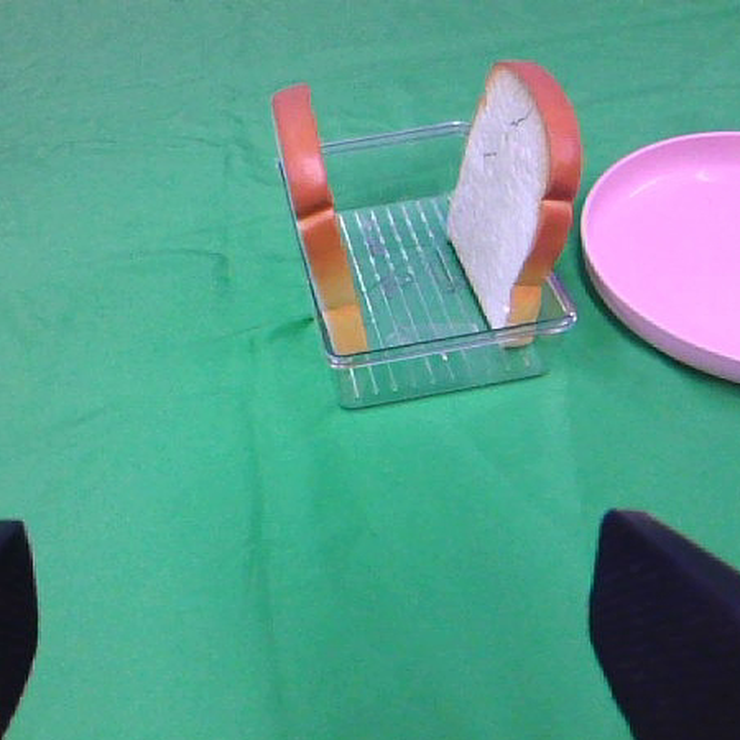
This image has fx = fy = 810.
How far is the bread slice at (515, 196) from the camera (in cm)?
45.4
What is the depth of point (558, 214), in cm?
40.1
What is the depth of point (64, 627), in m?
0.379
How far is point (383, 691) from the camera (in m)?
0.350
